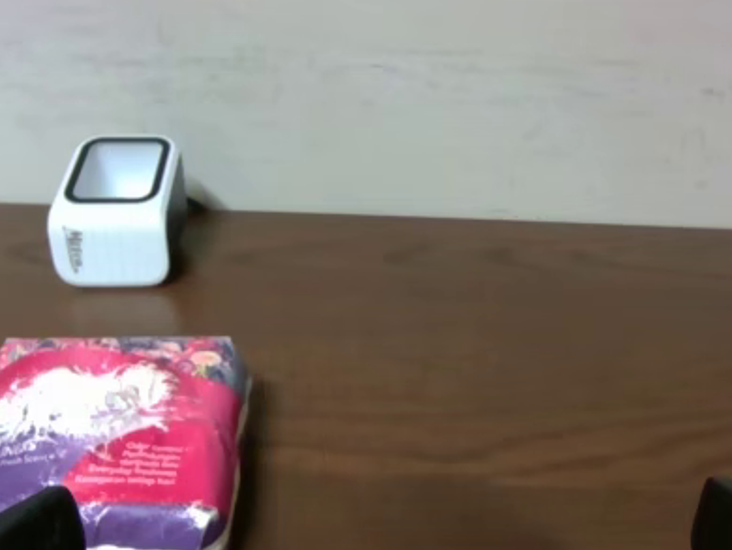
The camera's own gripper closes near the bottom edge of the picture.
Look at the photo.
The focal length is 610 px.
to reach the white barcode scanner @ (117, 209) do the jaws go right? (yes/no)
no

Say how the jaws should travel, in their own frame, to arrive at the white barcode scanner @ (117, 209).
left by 196mm, down by 42mm and forward by 371mm

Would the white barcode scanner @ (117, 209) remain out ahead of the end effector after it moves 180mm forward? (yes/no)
yes

